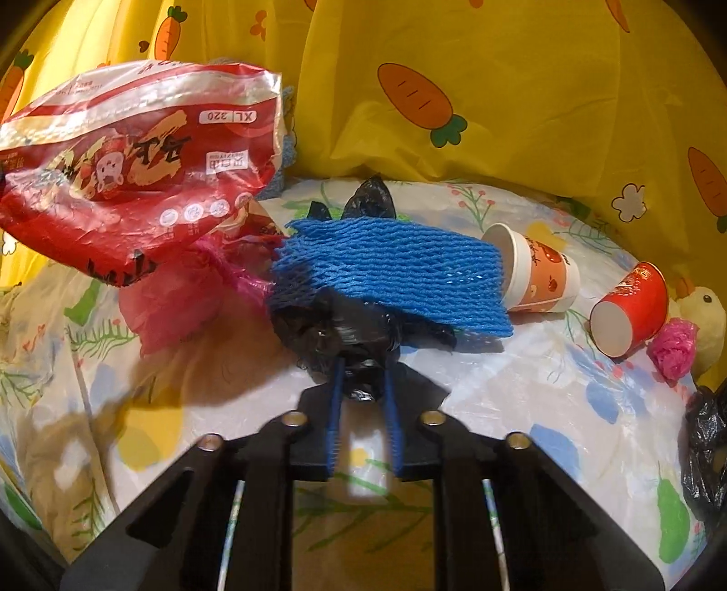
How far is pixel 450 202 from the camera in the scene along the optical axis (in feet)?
1.162

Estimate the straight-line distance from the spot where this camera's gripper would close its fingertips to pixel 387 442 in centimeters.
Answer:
4.4

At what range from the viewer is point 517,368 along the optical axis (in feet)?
0.567

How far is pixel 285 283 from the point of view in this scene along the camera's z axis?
0.148m

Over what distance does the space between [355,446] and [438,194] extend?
338 millimetres

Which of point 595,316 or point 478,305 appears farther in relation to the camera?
point 595,316

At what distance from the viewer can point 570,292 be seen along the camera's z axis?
0.184 meters

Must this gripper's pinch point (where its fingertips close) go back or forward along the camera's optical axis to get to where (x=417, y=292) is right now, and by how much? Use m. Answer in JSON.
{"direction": "forward", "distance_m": 0.024}

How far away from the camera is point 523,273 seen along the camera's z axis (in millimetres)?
174

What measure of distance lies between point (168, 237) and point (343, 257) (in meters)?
0.088

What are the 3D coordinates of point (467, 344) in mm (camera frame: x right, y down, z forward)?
(76, 34, 191)

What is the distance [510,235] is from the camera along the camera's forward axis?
0.580 ft

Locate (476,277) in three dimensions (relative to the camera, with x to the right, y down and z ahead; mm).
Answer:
(70, -12, 161)

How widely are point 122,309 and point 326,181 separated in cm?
34.8

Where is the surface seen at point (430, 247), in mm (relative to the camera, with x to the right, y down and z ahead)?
(39, -29, 155)

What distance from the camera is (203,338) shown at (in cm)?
19.1

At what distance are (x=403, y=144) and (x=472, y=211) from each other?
0.152 meters

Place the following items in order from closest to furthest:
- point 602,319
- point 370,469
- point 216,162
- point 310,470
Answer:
point 310,470, point 216,162, point 370,469, point 602,319

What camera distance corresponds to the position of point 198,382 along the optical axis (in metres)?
0.161

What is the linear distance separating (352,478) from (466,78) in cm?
46.2

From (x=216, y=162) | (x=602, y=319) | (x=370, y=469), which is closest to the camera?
(x=216, y=162)

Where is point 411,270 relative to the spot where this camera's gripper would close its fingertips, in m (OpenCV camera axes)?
(0.027, -0.052, 0.025)

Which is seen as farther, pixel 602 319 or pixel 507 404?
pixel 602 319

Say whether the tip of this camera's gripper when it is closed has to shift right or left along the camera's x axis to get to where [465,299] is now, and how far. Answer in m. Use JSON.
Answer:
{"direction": "right", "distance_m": 0.061}

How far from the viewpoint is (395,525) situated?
10.1cm

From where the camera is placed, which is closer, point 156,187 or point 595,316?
point 156,187

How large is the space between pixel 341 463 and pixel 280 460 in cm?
8.0
